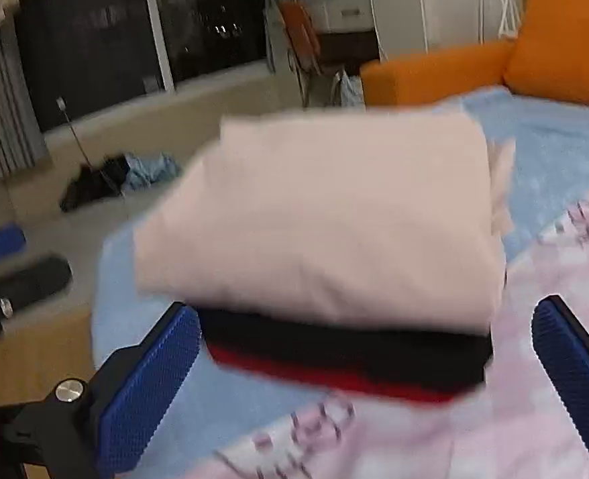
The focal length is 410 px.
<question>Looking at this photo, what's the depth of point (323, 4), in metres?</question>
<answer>1.73 metres</answer>
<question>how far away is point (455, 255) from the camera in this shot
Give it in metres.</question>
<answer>0.25 metres</answer>
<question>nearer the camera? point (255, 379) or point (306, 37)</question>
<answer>point (255, 379)</answer>
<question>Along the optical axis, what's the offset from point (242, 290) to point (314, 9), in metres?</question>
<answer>1.50 metres</answer>
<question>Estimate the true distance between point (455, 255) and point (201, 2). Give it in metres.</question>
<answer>2.66 metres</answer>
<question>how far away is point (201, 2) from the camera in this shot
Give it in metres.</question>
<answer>2.32 metres</answer>
